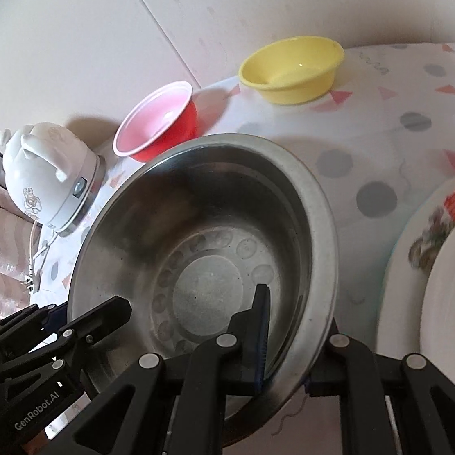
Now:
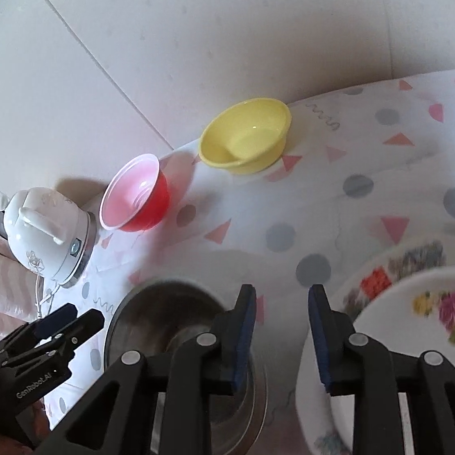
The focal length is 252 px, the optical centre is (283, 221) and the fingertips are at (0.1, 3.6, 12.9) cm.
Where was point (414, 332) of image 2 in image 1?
out of view
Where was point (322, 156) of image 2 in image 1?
[374, 94]
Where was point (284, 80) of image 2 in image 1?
[329, 28]
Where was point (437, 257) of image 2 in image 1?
out of view
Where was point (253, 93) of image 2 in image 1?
[299, 33]
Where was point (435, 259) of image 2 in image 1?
out of view
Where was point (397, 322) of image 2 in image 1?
out of view
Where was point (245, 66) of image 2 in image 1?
[291, 7]
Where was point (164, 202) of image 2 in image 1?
[191, 131]
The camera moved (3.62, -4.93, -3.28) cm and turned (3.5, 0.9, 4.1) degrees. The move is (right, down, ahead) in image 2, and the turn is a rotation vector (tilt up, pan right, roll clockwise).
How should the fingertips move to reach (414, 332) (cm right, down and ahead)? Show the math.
In image 1: out of view, so can't triangulate
Estimated depth ~ 14.2 cm
Right of the camera ~ 8.9 cm
Down from the camera ~ 7.5 cm
From the fingertips = (right, down, depth) - fingertips = (8.9, 7.5, 14.2) - (0.1, 3.6, 12.9) = (8.8, 3.9, 1.3) cm
Is that point where the fingertips would close? no
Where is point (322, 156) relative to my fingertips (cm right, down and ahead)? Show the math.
In image 1: (374, 94)
Lens distortion: too large to triangulate
Estimated depth ~ 25.2 cm
Right of the camera ~ 4.0 cm
Down from the camera ~ -6.8 cm
From the fingertips = (right, down, depth) - fingertips = (4.0, -6.8, 25.2) - (0.1, 3.6, 12.9) = (3.9, -10.4, 12.3) cm
Is that point where the fingertips would close? no
